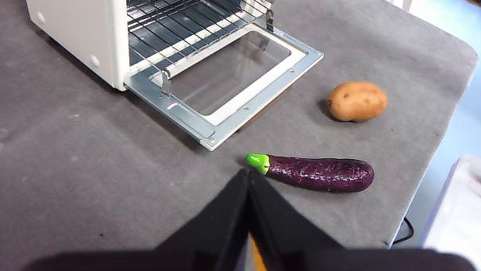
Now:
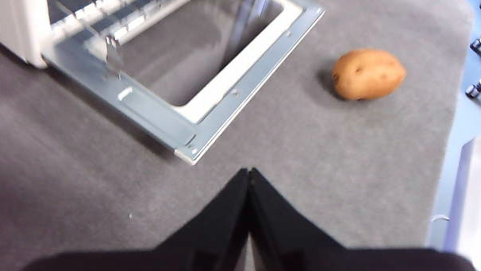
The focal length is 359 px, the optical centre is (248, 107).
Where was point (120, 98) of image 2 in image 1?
[168, 109]
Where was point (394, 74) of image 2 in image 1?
[376, 99]
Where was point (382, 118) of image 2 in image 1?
[371, 135]
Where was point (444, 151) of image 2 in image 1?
[425, 163]
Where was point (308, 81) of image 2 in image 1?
[310, 107]
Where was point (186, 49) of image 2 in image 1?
[218, 83]
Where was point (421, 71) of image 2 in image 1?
[414, 102]
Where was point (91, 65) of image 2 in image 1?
[153, 89]
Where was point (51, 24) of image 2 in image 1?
[131, 65]
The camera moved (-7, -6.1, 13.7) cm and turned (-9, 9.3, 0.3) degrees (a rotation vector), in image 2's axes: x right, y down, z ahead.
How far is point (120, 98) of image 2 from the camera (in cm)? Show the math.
Same point in image 1: (168, 109)
Lens distortion: small
With the camera's turn undone = (168, 109) rotated by (9, -9.3, -0.3) degrees = (102, 51)
Parallax in y = 51 - 98 = -47 px
Pixels from centre = 51 - 107 = -56 px
Depth = (focal length * move down - pixels from centre * move ahead) / parallax = (359 * (-6.1) - (-56) * 13.7) / (-47) = (-2189.9 - (-767.2)) / (-47) = -1422.7 / (-47) = 30.3 cm
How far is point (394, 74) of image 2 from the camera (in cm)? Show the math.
Same point in image 1: (376, 99)
Lens distortion: small
With the camera's turn undone = (376, 99) rotated by (9, -9.3, -0.3) degrees = (315, 43)
Parallax in x = 315 - 394 = -79 px
Pixels from centre = 315 - 248 = 67 px
Depth = (focal length * move right - pixels from centre * move ahead) / parallax = (359 * (-7) - 67 * 13.7) / (-79) = (-2513 - 917.9) / (-79) = -3430.9 / (-79) = 43.4 cm
